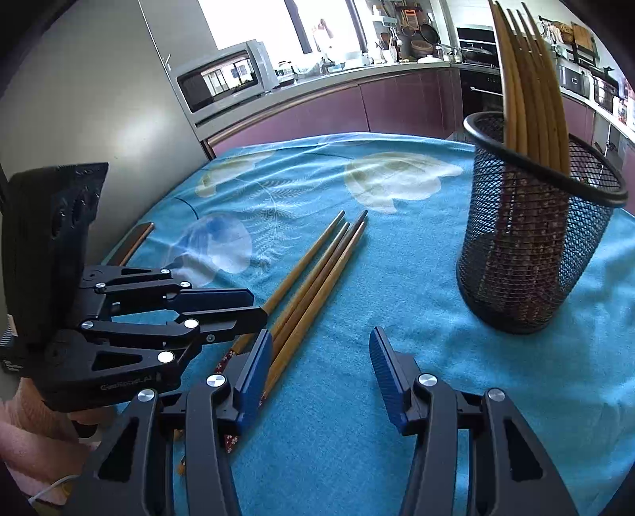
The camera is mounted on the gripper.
Q: i need the depth for the loose chopsticks at 317,278
A) 363 mm
B) 169 mm
C) 1675 mm
D) 780 mm
A: B
Q: how far away is the microwave at 226,79 from the loose chopsticks at 317,278
A) 902 mm
B) 540 mm
A: A
Q: Is pixel 233,219 more in the foreground than the microwave at 226,79?
A) No
B) Yes
A: B
